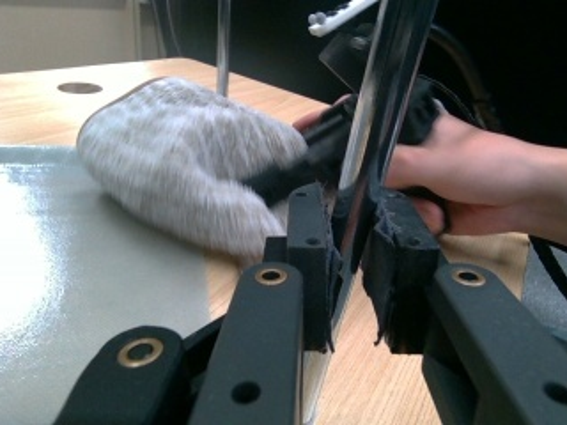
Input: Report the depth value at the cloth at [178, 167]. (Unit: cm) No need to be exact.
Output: 24 cm
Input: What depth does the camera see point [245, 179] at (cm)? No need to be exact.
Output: 25 cm
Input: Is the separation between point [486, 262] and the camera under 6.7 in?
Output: no
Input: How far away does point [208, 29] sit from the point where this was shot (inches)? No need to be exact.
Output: 54 in
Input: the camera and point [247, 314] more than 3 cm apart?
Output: yes
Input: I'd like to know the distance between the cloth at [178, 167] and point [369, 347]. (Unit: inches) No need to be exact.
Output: 6 in
